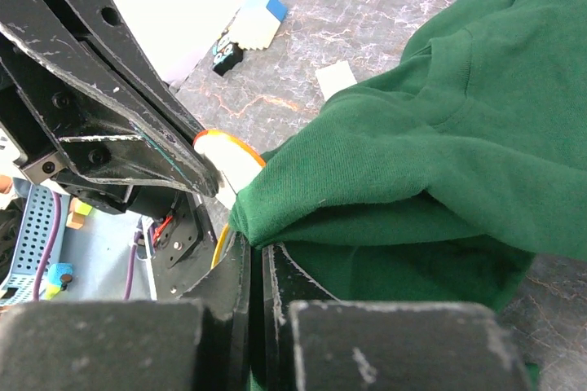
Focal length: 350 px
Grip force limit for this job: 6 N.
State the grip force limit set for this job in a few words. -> 6 N
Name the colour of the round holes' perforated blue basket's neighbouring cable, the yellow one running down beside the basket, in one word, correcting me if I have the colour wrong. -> Purple
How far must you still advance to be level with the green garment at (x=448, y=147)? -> about 3.4 centimeters
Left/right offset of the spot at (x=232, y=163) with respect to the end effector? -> left: 0.9 centimeters
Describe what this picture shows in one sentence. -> A black, scuffed robot gripper is pinching a piece of green clothing over a grey marbled surface, with another robot arm and a blue basket at the left.
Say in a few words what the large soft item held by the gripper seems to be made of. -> Knitted or woven fabric
